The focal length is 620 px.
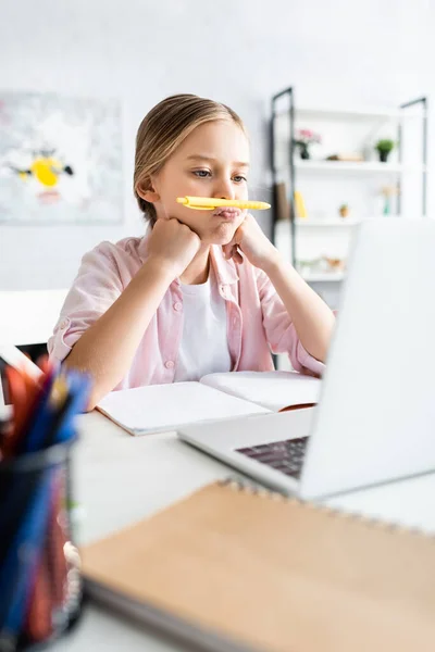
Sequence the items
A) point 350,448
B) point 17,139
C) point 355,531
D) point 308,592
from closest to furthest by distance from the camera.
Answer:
point 308,592 < point 355,531 < point 350,448 < point 17,139

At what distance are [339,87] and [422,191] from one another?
34.6 inches

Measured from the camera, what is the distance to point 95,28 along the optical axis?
10.3 ft

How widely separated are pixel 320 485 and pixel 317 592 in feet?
0.50

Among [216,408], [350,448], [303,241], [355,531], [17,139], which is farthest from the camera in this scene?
[303,241]

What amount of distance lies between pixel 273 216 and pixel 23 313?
2.35m

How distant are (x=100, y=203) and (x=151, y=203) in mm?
1958

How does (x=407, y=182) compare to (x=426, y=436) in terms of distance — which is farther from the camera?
(x=407, y=182)

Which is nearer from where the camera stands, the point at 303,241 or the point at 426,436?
the point at 426,436

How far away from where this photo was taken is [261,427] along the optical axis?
26.4 inches

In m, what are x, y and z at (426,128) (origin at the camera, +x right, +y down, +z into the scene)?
(1.33, -1.25, 3.91)

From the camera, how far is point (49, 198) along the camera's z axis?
307cm

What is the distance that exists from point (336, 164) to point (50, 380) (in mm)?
3434

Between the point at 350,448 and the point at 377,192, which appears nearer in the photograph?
the point at 350,448

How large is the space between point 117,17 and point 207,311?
8.35 feet

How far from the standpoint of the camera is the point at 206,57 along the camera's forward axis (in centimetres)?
337

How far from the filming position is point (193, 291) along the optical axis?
4.04 feet

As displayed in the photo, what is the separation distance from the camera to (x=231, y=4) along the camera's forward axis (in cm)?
341

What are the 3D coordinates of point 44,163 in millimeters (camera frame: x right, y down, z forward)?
(-857, -803, 3047)

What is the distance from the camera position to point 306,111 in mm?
3490

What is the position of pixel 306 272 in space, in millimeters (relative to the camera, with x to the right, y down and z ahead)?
(519, -315, 3609)

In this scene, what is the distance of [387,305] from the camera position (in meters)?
0.46

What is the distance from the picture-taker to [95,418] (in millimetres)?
774
